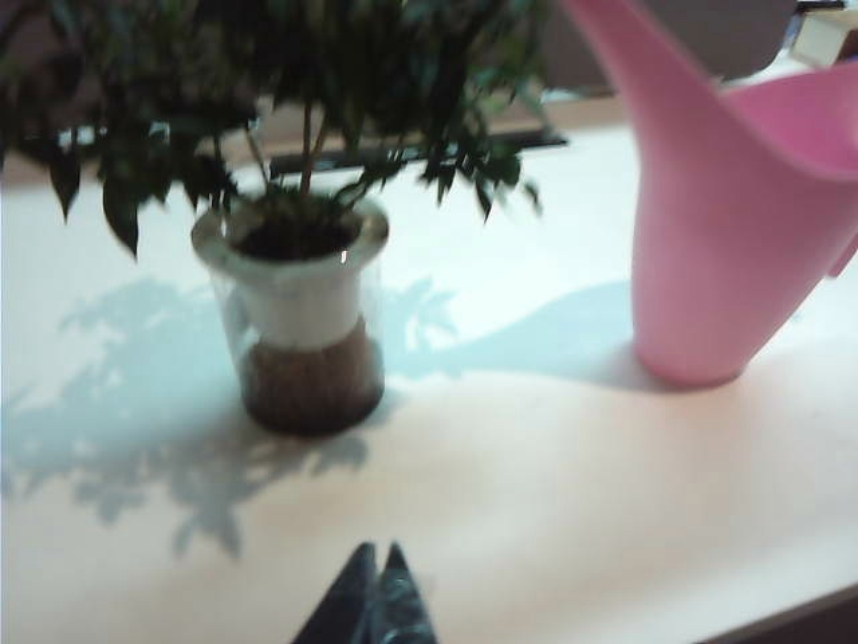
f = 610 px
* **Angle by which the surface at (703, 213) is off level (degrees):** 83
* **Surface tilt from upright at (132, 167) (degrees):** 26
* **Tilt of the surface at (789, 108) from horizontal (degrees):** 66
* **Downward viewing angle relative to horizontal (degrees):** 40
